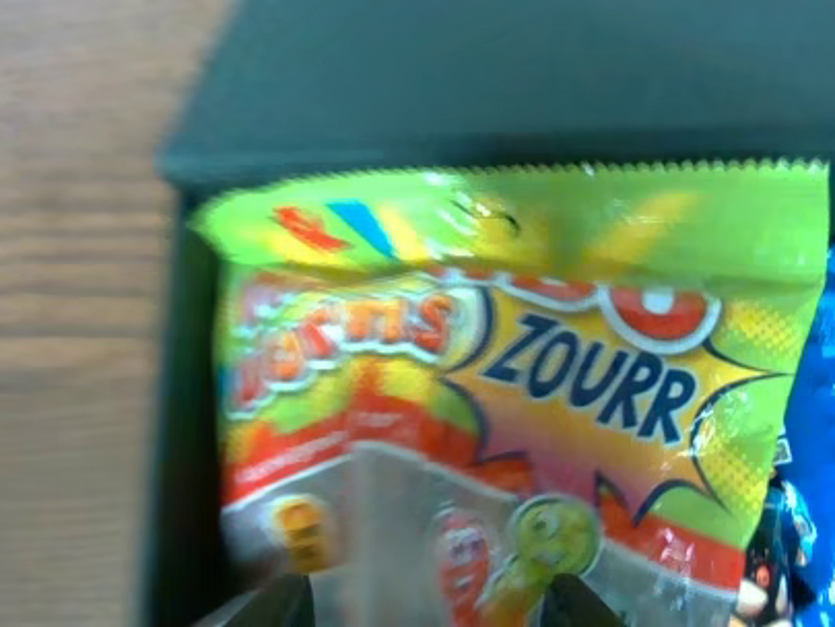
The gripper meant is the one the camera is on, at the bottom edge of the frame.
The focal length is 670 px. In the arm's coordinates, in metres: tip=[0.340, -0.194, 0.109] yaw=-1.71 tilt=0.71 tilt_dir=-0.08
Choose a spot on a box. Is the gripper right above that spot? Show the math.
Box: at (532, 83)
Where the gripper would land: (436, 575)
Error right in the picture ≈ 0.024 m
Error up in the picture ≈ 0.115 m
Picture right, in the arm's axes = (cos(yaw), sin(yaw)) = (cos(-1.71), sin(-1.71)) = (-0.139, -0.990)
Picture up, in the arm's axes = (-sin(yaw), cos(yaw)) = (0.990, -0.139)
Move = error right * picture right + error up * picture up = 0.024 * (-0.139, -0.990) + 0.115 * (0.990, -0.139) = (0.111, -0.040) m
Goal = tip + move = (0.340, -0.194) + (0.111, -0.040) = (0.451, -0.234) m
Length of the move = sqrt(0.111^2 + (-0.040)^2) = 0.118 m
Lined up (within 0.02 m)? 0.118 >= 0.02, so no
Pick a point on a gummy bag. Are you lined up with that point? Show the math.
Gummy bag: at (510, 333)
Where the gripper would land: (436, 575)
Error right in the picture ≈ 0.017 m
Error up in the picture ≈ 0.051 m
Picture right, in the arm's axes = (cos(yaw), sin(yaw)) = (cos(-1.71), sin(-1.71)) = (-0.139, -0.990)
Picture up, in the arm's axes = (-sin(yaw), cos(yaw)) = (0.990, -0.139)
Move = error right * picture right + error up * picture up = 0.017 * (-0.139, -0.990) + 0.051 * (0.990, -0.139) = (0.048, -0.024) m
Goal = tip + move = (0.340, -0.194) + (0.048, -0.024) = (0.388, -0.218) m
Length of the move = sqrt(0.048^2 + (-0.024)^2) = 0.054 m
Lined up (within 0.02 m)? 0.054 >= 0.02, so no
